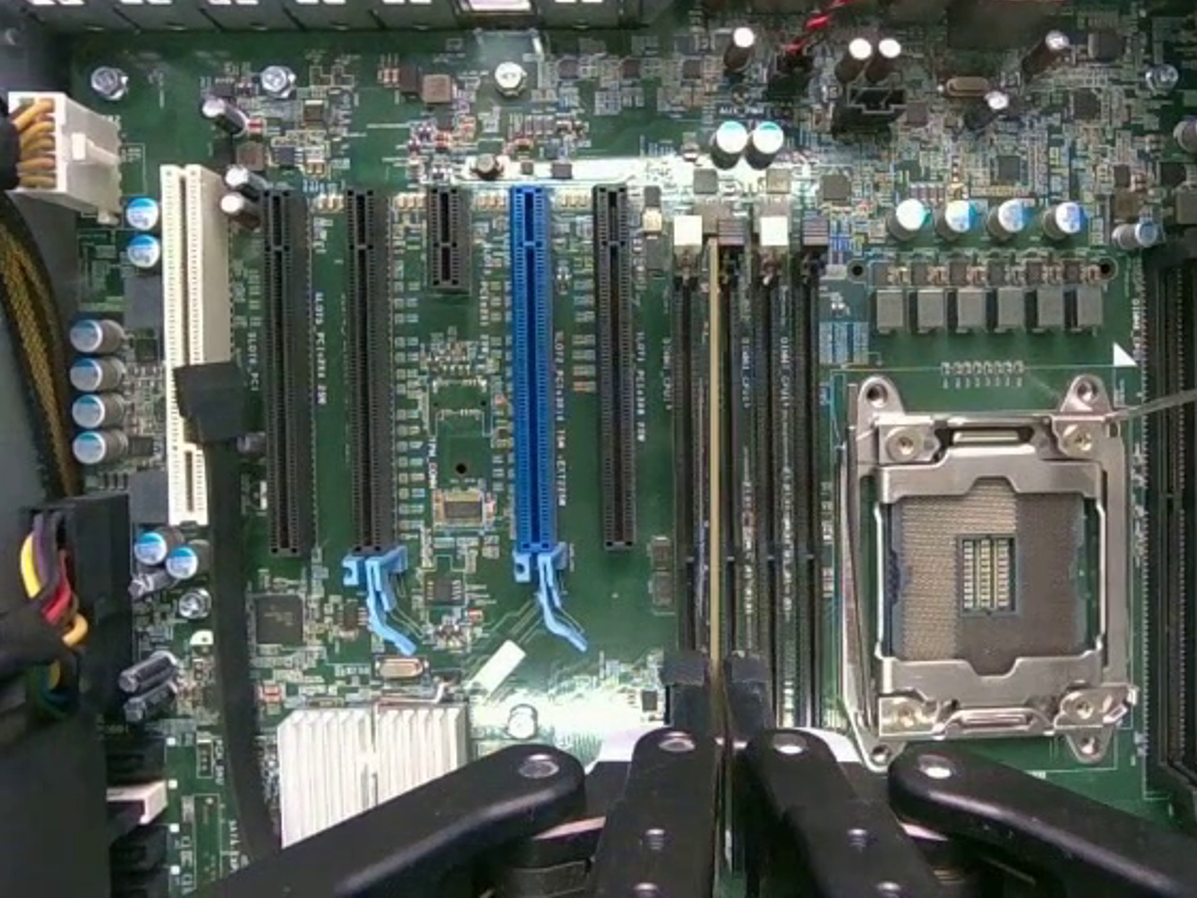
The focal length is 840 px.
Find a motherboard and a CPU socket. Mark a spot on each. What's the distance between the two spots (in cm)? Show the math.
Motherboard: at (647, 344), depth ≈ 21.5 cm
CPU socket: at (984, 547), depth ≈ 21.7 cm
Gap across the image ≈ 10.2 cm
Depth gap = 21.7 - 21.5 = 0.2 cm
Straight-line distance = √(gap across the image² + depth gap²) = √(10.2² + 0.2²) = 10.2 cm
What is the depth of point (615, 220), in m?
0.208
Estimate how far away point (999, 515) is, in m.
0.217
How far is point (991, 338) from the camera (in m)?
0.219
